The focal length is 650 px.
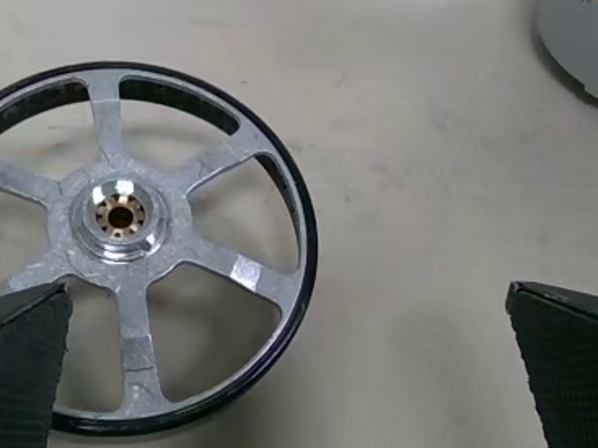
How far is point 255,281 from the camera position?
5.21 inches

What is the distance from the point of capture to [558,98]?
0.211 metres

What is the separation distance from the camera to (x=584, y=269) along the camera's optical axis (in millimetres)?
163

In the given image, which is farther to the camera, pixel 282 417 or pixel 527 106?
pixel 527 106

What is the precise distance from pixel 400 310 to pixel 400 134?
0.064 m

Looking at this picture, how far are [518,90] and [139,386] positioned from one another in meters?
0.155

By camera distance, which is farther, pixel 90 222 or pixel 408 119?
pixel 408 119

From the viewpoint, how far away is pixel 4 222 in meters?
0.156

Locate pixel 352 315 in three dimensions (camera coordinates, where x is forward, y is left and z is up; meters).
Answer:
(0.147, -0.012, -0.021)

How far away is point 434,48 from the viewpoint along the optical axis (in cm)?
22.5

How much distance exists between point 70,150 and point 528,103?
140 millimetres

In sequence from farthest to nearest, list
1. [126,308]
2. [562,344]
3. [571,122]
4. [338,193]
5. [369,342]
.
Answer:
[571,122], [338,193], [369,342], [126,308], [562,344]

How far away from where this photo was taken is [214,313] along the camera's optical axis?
14.5 centimetres

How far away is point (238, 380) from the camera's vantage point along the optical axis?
0.411 feet

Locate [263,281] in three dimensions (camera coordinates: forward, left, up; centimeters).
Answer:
(13.3, 0.8, -1.2)

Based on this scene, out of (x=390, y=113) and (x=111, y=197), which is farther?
(x=390, y=113)

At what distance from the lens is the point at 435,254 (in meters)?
0.162

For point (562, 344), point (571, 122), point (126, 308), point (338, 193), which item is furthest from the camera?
point (571, 122)

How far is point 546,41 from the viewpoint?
220mm

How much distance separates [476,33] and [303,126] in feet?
0.271

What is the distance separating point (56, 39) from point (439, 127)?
0.129 m

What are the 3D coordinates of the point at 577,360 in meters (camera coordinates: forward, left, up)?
(0.087, -0.036, -0.018)

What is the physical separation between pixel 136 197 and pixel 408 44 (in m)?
0.130
